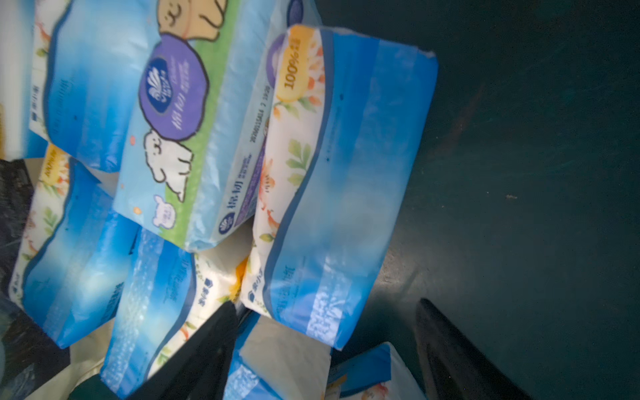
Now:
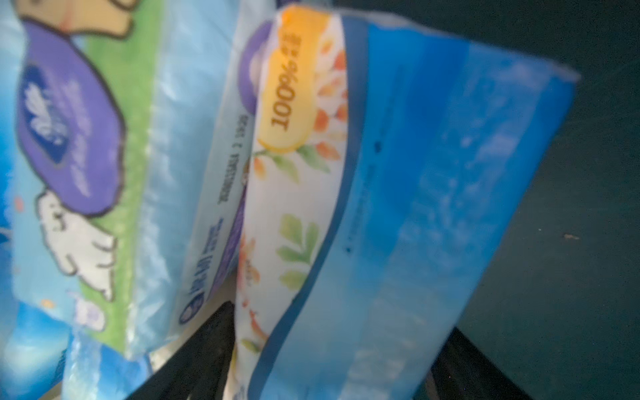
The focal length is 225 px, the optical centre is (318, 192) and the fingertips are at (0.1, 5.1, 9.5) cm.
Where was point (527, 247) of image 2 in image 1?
[479, 207]
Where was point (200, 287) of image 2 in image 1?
[233, 206]
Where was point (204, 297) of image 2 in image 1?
[234, 218]
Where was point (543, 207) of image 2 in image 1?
[488, 173]
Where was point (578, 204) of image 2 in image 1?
[513, 170]
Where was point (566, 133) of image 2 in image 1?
[498, 116]
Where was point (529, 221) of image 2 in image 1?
[479, 185]
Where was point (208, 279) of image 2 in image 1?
[238, 202]
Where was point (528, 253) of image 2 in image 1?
[480, 212]
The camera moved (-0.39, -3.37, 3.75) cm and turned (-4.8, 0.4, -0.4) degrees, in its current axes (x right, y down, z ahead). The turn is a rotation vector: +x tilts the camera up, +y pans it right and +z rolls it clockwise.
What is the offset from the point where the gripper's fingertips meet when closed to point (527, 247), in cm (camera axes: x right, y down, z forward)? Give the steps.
In image 1: (479, 207)
Lens distortion: small
Without the rotation = (479, 207) rotated by (4.8, -0.4, 0.4) degrees = (476, 189)
Parallax in y = 189 - 247 = -58 px
Pixels from centre = 189 - 192 = -3 px
Depth = (focal length × move down - pixels from centre × move ahead) / parallax = (225 × (-3.37) - (-3) × 3.75) / (-58) = (-758.25 - (-11.25)) / (-58) = -747 / (-58) = 12.9 cm
Right of the camera ≈ 12.0 cm
Down from the camera ≈ 3.0 cm
Offset = (right, down, depth) - fingertips = (12.0, 3.0, 12.9) - (0.1, 5.1, 9.5) = (11.9, -2.1, 3.4) cm
Would the fingertips close on that exact spot? no
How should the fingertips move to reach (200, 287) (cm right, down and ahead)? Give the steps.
In image 1: (233, 206)
Lens distortion: small
Without the rotation = (233, 206) rotated by (4.8, -0.4, 0.4) degrees = (231, 187)
Parallax in y = 187 - 287 = -100 px
Pixels from centre = 187 - 192 = -5 px
Depth = (focal length × move down - pixels from centre × move ahead) / parallax = (225 × (-3.37) - (-5) × 3.75) / (-100) = (-758.25 - (-18.75)) / (-100) = -739.5 / (-100) = 7.4 cm
Right of the camera ≈ -3.9 cm
Down from the camera ≈ 2.9 cm
Offset = (right, down, depth) - fingertips = (-3.9, 2.9, 7.4) - (0.1, 5.1, 9.5) = (-4.0, -2.2, -2.1) cm
Would the fingertips close on that exact spot? no
